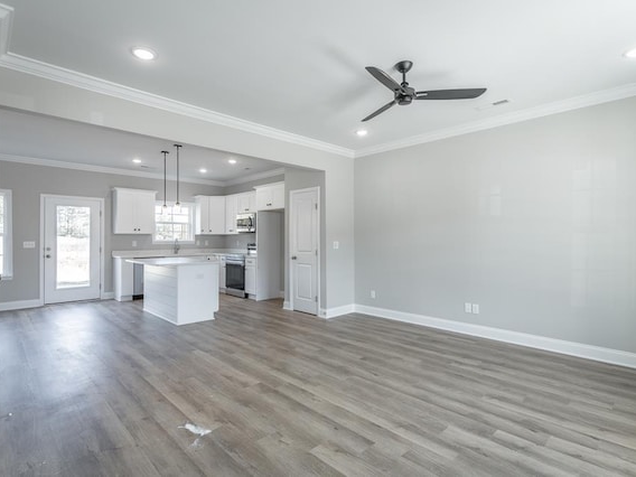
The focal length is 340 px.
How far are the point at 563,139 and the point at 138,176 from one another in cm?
785

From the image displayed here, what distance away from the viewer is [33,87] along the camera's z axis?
2928 mm

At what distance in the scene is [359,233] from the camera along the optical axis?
6.00m

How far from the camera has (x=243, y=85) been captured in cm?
341

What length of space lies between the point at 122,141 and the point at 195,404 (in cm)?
427

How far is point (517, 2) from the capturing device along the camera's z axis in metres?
2.30

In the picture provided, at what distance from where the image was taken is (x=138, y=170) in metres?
7.54

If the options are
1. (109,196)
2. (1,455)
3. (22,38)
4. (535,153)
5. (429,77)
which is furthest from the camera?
(109,196)

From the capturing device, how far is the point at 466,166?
186 inches

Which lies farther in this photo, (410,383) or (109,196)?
(109,196)

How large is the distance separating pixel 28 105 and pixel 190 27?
1.66m

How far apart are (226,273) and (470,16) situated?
6948mm

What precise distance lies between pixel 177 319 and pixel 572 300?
5.18m

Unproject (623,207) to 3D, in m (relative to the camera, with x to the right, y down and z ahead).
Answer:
(3.19, -0.32, 3.62)

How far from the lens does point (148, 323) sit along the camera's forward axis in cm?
523

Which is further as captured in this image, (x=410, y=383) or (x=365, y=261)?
(x=365, y=261)

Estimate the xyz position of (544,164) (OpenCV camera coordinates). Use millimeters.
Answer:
(2684, -881, 4088)

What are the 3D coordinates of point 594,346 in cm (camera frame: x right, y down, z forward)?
(302, 119, 379)

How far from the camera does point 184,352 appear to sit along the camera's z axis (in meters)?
3.95

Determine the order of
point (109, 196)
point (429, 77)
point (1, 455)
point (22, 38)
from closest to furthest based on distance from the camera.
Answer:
point (1, 455)
point (22, 38)
point (429, 77)
point (109, 196)

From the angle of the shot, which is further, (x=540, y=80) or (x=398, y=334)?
(x=398, y=334)

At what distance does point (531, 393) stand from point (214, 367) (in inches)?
116

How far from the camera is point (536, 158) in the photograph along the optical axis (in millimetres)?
4142
